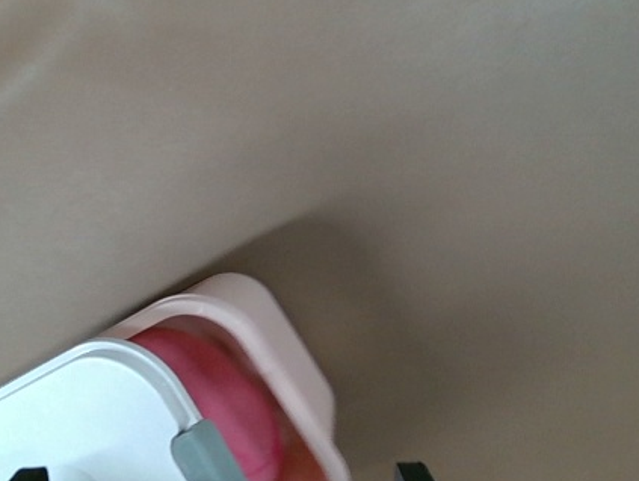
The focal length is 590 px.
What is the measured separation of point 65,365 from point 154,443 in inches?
2.64

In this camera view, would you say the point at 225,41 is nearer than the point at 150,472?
No

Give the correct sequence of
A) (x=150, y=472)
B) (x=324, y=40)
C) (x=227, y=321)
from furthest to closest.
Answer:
(x=324, y=40) → (x=227, y=321) → (x=150, y=472)

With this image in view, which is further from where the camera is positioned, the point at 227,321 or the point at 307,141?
the point at 307,141

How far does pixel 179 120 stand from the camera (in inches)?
21.12

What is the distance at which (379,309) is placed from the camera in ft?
1.85

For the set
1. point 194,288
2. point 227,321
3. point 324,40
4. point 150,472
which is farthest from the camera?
point 194,288

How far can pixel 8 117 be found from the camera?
553mm

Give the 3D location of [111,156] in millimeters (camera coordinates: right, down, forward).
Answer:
(-202, -81, 553)

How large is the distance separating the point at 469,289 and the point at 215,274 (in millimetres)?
241

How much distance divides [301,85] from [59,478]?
1.184 feet

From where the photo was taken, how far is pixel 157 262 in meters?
0.58

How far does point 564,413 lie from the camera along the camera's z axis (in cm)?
56.9

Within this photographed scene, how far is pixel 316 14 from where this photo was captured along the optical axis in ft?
1.63

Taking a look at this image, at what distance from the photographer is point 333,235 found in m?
0.55

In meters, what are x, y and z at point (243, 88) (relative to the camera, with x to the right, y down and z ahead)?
(-0.068, -0.135, 0.522)

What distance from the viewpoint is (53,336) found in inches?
24.35

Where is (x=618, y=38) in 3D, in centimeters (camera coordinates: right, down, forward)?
(22.9, -15.5, 47.6)

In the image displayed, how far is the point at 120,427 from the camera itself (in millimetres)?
318

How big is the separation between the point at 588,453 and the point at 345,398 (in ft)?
0.78

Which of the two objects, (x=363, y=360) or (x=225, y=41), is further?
(x=363, y=360)

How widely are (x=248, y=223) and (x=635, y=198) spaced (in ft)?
1.09

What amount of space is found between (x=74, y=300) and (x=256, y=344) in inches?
10.76
